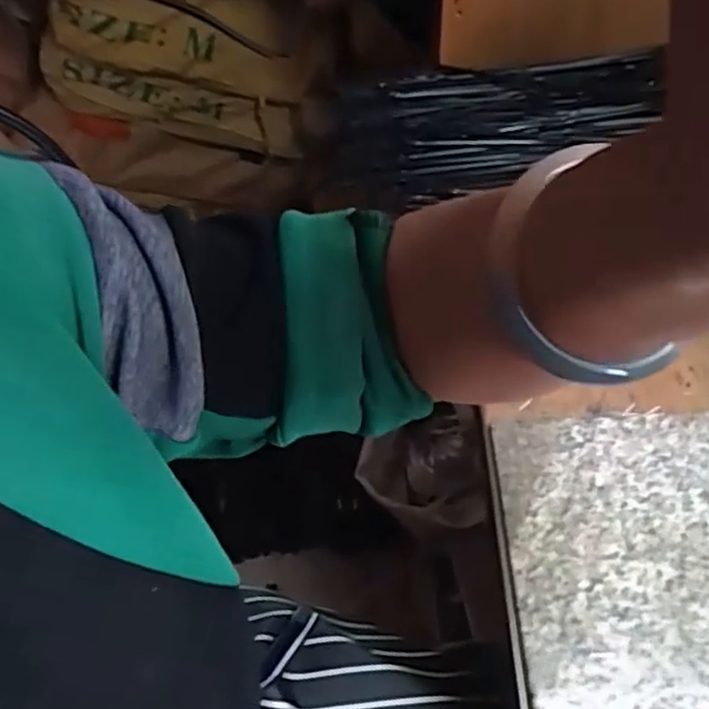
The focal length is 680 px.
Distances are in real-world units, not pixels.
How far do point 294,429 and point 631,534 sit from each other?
0.235 meters

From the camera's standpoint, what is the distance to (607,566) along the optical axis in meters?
0.398

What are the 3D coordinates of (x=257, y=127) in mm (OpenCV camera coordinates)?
(-175, -408, 1219)

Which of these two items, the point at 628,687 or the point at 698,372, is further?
the point at 698,372

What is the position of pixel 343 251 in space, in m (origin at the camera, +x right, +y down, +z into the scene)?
(-0.004, -0.042, 0.276)

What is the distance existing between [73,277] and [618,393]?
38.6cm

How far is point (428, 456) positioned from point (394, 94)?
44.3cm

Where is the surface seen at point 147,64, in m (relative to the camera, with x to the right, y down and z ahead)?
(-0.344, -0.481, 1.128)

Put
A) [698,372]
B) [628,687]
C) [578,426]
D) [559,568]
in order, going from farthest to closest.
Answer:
[698,372], [578,426], [559,568], [628,687]

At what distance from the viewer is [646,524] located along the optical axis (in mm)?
411

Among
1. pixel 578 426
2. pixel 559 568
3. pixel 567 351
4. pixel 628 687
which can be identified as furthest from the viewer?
pixel 578 426

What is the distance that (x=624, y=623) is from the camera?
37.9 cm

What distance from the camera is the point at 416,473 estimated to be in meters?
0.914

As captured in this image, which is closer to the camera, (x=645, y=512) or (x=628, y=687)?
(x=628, y=687)

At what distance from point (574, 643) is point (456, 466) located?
0.489 metres

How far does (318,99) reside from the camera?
1135 millimetres

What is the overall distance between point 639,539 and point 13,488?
0.344m

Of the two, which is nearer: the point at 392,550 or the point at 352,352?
the point at 352,352

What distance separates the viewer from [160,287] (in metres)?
0.242

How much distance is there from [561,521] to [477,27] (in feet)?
1.470

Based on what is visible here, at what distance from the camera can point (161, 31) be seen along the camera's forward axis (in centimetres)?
108.9

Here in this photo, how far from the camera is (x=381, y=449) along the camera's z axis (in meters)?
0.921

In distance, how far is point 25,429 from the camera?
0.718 feet
